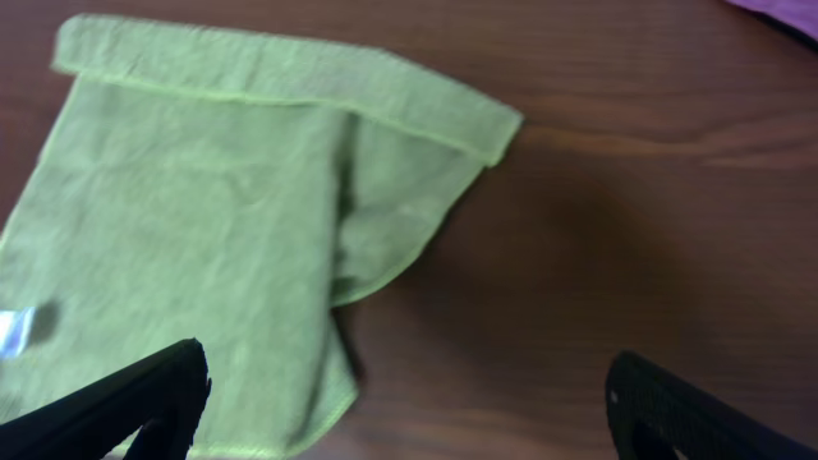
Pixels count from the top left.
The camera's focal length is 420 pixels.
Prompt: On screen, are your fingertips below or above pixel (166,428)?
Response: above

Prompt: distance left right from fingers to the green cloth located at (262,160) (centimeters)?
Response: 8.7 left

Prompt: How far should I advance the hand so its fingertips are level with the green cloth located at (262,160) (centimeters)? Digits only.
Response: 17.1

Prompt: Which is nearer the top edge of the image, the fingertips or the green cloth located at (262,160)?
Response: the green cloth located at (262,160)

